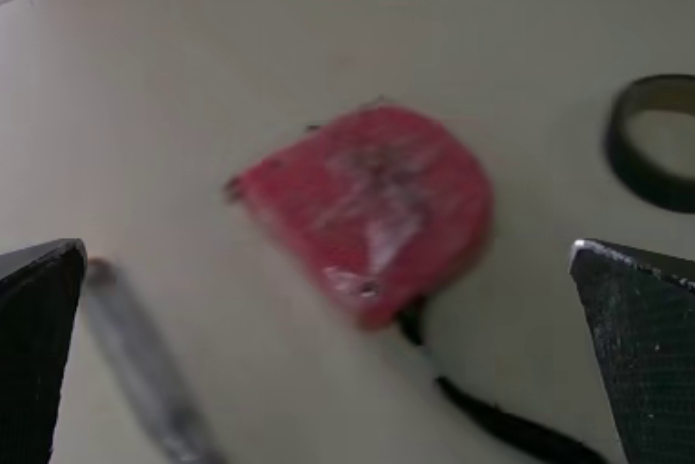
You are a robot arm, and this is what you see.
Input: If someone looked at this image through the back of the sheet, on which side of the red tape measure would they see the black tape roll, left or right? Answer in JSON.
Output: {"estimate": "left"}
Input: Which side of the black tape roll would I tap, right or left as seen in the image, to move it farther from the red tape measure? Answer in JSON.
Output: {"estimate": "left"}
